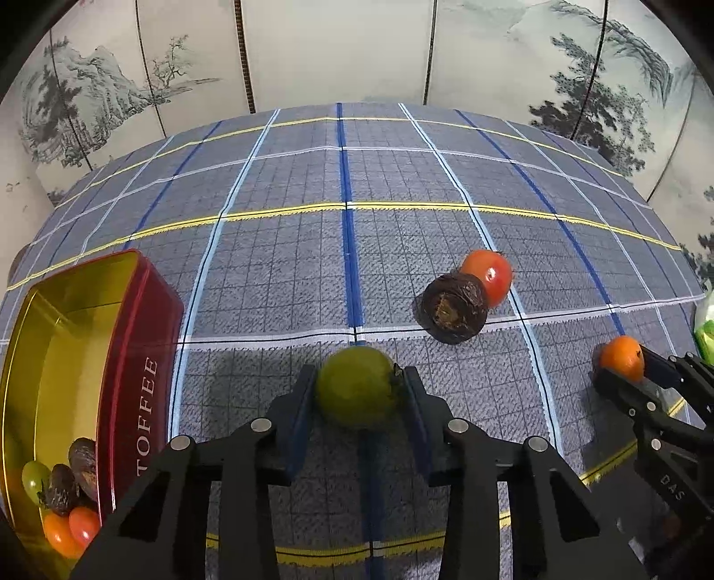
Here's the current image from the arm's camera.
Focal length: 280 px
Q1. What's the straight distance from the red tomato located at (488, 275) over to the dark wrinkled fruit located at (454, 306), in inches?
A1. Roughly 1.2 in.

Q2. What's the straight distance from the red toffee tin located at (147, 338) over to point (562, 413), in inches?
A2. Roughly 9.0 in.

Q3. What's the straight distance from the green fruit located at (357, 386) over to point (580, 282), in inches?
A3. Roughly 7.8 in.

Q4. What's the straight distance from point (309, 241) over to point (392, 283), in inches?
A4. Roughly 2.5 in.

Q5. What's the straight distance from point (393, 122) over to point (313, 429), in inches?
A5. Roughly 14.7 in.

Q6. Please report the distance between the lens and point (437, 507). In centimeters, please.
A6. Roughly 9.4 cm.

